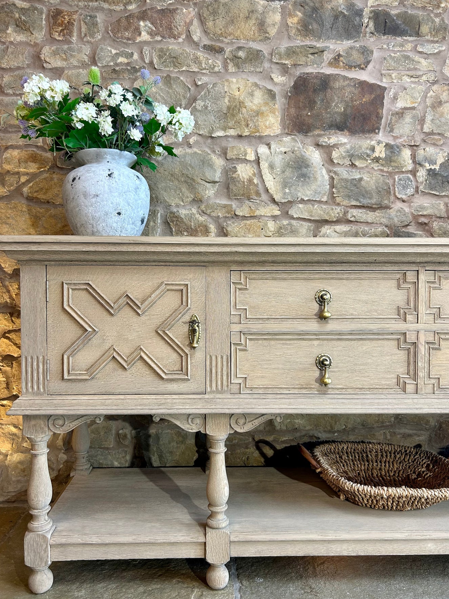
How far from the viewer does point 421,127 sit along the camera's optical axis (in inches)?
81.4

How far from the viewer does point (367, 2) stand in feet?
6.64

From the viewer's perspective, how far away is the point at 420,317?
1.50 metres

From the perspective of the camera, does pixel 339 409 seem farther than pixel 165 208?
No

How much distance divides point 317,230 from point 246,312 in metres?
0.79

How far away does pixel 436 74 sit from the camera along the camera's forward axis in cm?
206

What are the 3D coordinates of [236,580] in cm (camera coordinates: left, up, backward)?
(-5, -103, -155)

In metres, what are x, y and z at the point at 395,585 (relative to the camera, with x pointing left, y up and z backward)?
(-0.62, -1.04, -1.54)

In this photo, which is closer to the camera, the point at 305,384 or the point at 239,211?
the point at 305,384

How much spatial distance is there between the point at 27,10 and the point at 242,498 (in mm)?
2370

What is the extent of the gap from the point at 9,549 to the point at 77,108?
1748 mm

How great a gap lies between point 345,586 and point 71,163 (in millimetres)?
2093

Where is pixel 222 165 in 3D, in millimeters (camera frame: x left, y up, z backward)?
(11, 638, -2024)

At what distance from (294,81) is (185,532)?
78.1 inches

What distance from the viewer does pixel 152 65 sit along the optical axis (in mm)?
1992

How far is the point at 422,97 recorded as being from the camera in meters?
2.06

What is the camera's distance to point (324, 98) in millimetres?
2028

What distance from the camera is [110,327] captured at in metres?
1.45

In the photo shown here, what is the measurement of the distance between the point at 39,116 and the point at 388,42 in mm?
1628

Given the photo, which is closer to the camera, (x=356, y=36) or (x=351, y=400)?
(x=351, y=400)

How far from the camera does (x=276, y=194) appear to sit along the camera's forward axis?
6.67 feet
